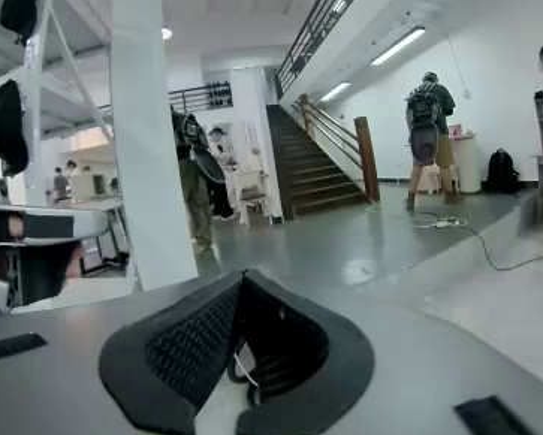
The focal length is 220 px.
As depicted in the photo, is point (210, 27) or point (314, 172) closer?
point (314, 172)

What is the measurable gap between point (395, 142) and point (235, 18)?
6239mm

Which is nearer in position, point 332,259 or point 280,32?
point 332,259

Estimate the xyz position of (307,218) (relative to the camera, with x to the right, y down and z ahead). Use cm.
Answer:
(47.7, 2.6, 303.8)

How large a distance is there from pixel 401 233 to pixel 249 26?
749.9 cm

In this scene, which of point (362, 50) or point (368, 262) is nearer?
point (368, 262)

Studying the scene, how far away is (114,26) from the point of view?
0.645m

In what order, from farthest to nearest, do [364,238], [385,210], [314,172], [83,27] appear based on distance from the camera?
[314,172] → [385,210] → [364,238] → [83,27]

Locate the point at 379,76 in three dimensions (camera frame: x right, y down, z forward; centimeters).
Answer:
(228.9, -272.1, 382.4)

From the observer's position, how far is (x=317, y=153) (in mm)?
4343

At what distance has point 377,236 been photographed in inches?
78.82

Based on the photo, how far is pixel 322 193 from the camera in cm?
347.2

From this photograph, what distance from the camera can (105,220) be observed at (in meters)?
0.165

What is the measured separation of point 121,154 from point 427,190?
371.4cm

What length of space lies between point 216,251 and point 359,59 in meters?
4.128

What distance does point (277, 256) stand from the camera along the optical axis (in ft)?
6.590

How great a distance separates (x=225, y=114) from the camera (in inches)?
246.58

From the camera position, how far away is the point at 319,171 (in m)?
3.906

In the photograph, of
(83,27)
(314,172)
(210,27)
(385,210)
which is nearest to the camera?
(83,27)

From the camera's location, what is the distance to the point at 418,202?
8.998 feet

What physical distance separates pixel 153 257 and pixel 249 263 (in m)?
1.093

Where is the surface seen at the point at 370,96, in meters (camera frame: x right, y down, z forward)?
(2.240, -2.532, 4.305)

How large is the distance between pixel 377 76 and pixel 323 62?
133.6cm
